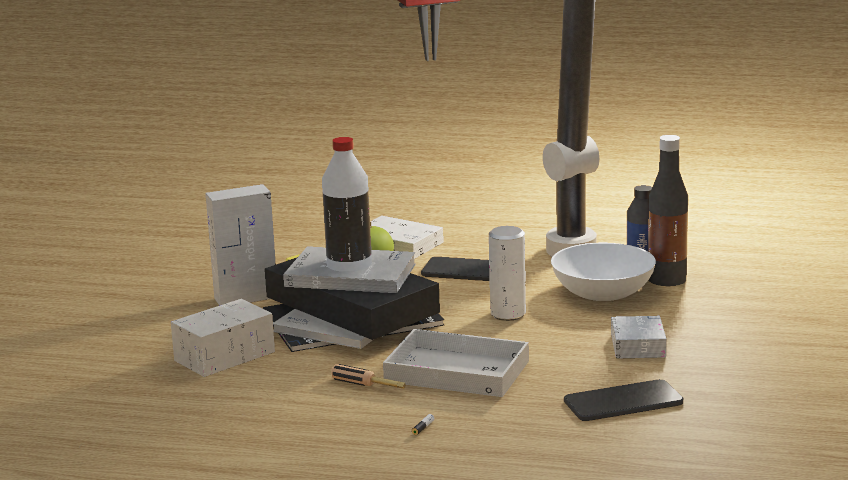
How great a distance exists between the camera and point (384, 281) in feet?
7.857

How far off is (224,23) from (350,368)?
2.307 metres

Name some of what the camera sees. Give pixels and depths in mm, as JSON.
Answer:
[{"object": "bowl", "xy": [604, 266], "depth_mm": 2606}, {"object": "phone", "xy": [623, 400], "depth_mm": 2183}]

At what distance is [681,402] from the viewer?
2.180 m

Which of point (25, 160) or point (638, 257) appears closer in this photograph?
point (638, 257)

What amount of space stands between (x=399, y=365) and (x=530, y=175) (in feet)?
3.035

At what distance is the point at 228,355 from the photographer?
233.5cm

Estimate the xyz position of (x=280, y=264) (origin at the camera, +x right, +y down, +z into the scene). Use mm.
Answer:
(-218, 37, 2522)

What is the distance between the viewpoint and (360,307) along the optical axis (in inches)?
92.92

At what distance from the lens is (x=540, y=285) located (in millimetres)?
2593

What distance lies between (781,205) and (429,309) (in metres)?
0.796

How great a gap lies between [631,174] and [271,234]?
0.837 metres

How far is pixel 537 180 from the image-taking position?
3081 mm

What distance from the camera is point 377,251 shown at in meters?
2.504

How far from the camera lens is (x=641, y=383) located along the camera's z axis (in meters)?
2.230

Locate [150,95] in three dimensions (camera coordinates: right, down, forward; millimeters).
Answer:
(-618, -326, 3748)

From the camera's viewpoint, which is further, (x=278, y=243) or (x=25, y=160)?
(x=25, y=160)
